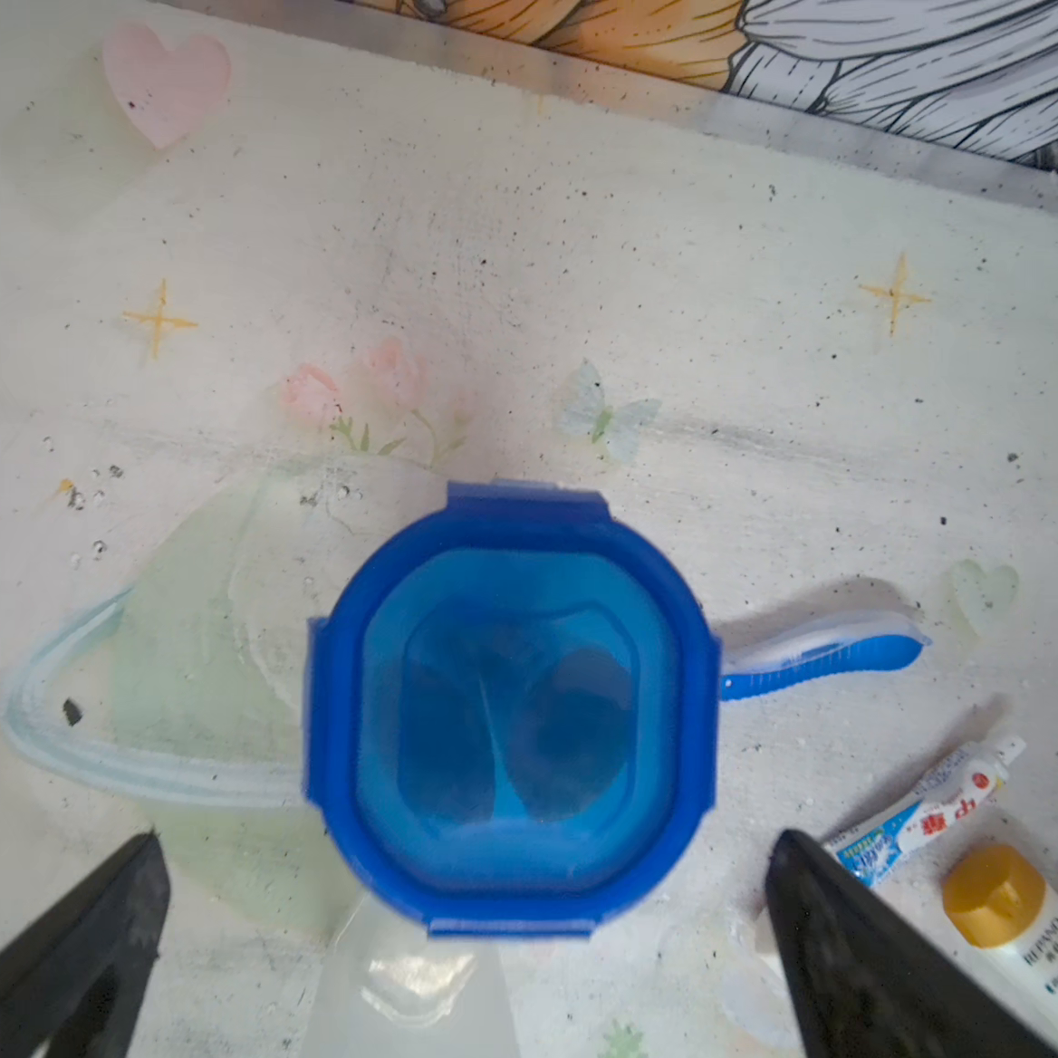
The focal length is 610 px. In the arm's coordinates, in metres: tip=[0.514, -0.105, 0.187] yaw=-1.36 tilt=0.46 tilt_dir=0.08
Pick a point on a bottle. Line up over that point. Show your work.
Bottle: pixel (1010, 915)
Spot straight below the gripper: (465, 787)
Offset right in the image ≈ 0.244 m
Offset up in the image ≈ -0.111 m
Image right, in the arm's axes = (cos(yaw), sin(yaw)) = (cos(-1.36), sin(-1.36)) = (0.209, -0.978)
Image up, in the arm's axes = (-sin(yaw), cos(yaw)) = (0.978, 0.209)
Move = offset right × image right + offset up × image up = 0.244 × (0.209, -0.978) + (-0.111) × (0.978, 0.209) = (-0.058, -0.262) m
Target = tip + move = (0.514, -0.105) + (-0.058, -0.262) = (0.456, -0.367) m
Distance to move = √((-0.058)² + (-0.262)²) = 0.268 m
Lined up to begin with (within 0.02 m)? 0.268 ≥ 0.02, so no
